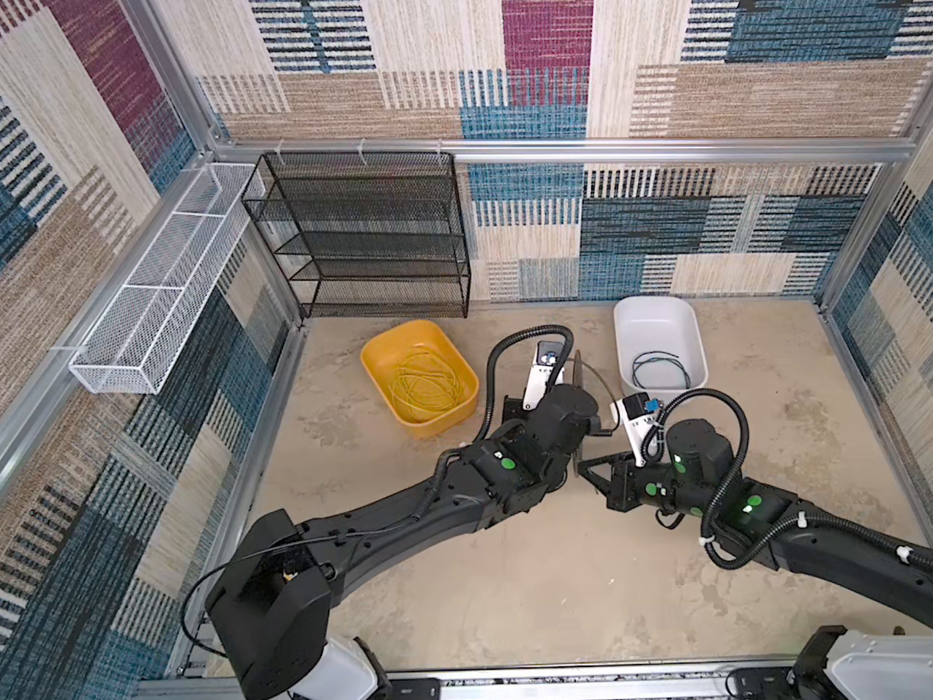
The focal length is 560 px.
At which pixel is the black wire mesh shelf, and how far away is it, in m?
(354, 233), 1.126 m
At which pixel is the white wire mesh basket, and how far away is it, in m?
(138, 342), 0.717 m
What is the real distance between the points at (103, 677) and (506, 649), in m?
0.514
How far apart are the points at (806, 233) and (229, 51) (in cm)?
109.8
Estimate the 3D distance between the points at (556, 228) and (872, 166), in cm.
60.8
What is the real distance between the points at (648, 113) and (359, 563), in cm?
83.8
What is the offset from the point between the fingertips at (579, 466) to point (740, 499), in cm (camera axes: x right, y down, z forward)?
17.1, 0.7, -15.7
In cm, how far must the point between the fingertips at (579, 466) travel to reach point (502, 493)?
25.1
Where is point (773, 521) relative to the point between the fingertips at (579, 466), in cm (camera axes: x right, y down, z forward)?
18.8, 1.9, -20.6
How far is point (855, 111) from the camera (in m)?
0.960
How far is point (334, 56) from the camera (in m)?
0.858
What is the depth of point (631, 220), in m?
1.129
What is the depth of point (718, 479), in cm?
61.2
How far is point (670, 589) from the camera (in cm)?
84.6
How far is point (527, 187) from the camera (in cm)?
106.3
